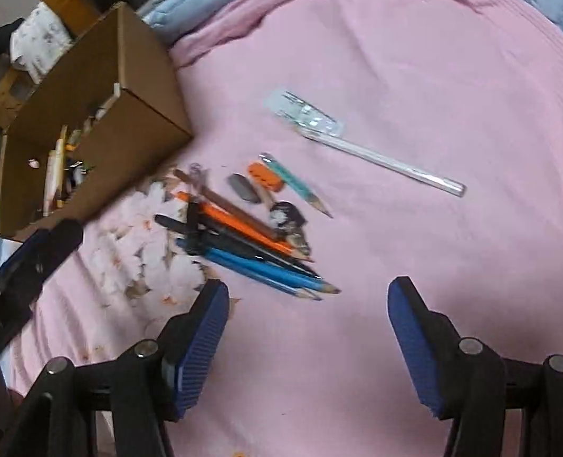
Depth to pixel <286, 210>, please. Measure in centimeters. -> The camera is 23.8 centimeters from pixel <286, 210>.
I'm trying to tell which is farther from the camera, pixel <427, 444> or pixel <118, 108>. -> That would be pixel <118, 108>.
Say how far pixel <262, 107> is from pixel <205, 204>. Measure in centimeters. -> Close to 10.0 centimeters.
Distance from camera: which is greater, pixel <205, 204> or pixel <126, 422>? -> Looks like pixel <205, 204>.
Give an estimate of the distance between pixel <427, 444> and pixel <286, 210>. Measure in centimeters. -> ~18.6 centimeters
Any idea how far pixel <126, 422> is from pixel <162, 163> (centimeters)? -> About 31.3 centimeters apart.
